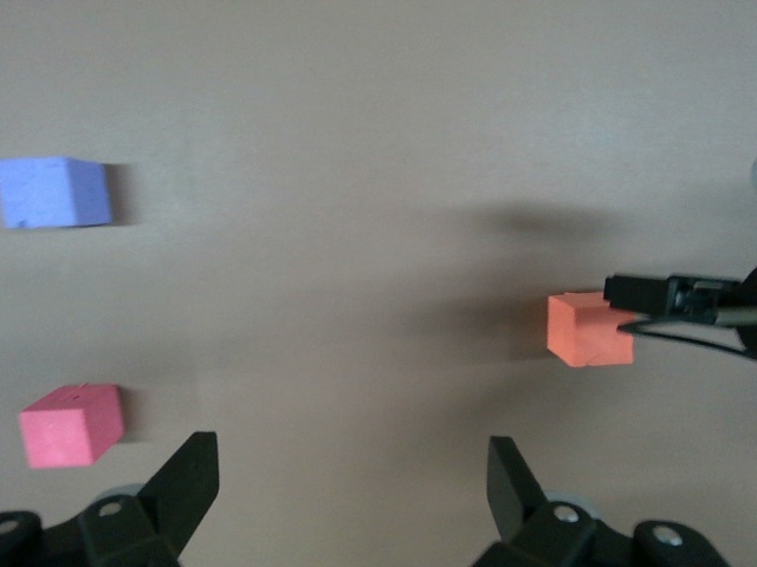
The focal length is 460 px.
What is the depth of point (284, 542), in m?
0.532
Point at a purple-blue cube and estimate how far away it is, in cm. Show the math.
Position in the image: (53, 193)
Edges: (56, 157), (56, 227)
Size in the image = 227 - 157 = 70 px
Physical size ~ 6.0 cm
Distance from the camera = focal length * physical size / size in the image = 460 * 6.0 / 70 = 39.4 cm
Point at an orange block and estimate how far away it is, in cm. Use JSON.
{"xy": [587, 331], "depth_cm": 43.4}
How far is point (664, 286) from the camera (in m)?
0.301
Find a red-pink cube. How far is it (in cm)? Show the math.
Position in the image: (71, 423)
Edges: (68, 386), (75, 466)
Size in the image = sqrt((75 - 68)**2 + (466 - 386)**2) = 80 px
Physical size ~ 8.3 cm
Distance from the camera = focal length * physical size / size in the image = 460 * 8.3 / 80 = 47.7 cm
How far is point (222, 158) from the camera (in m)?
0.449
